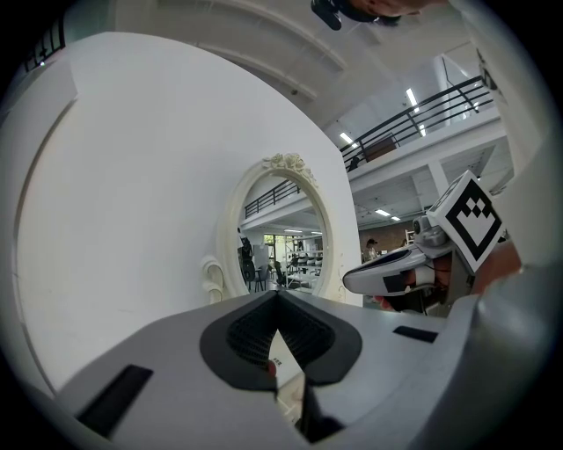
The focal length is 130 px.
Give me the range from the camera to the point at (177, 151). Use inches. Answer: Close to 13.4 inches.
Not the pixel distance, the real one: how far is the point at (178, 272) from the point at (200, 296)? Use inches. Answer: That's roughly 3.6 inches.
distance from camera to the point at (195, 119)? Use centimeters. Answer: About 38.6 centimeters from the camera.
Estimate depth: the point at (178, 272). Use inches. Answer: Roughly 12.0 inches from the viewpoint.
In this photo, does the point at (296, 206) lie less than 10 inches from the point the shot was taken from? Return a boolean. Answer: False
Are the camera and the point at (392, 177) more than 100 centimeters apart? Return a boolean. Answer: True
